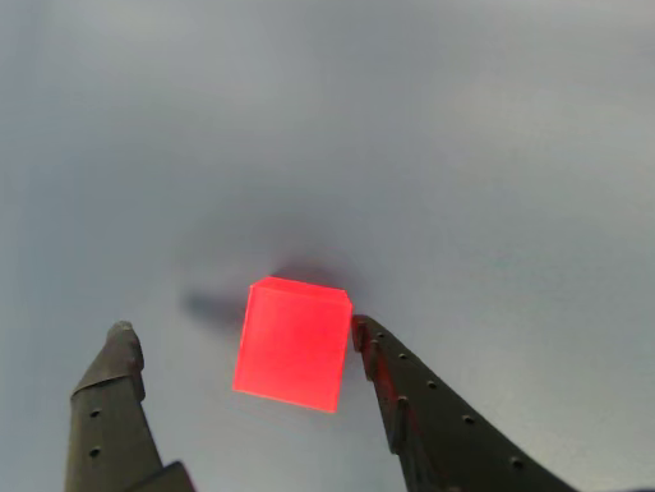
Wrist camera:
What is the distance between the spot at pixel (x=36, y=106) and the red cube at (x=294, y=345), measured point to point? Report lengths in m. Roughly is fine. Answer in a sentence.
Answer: I'd say 0.16 metres.
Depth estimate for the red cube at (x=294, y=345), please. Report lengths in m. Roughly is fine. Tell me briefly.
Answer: Looks like 0.11 metres.
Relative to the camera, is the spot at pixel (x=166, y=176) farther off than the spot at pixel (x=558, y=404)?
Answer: No.
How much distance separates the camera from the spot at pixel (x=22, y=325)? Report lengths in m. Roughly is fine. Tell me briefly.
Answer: Somewhere near 0.14 metres.
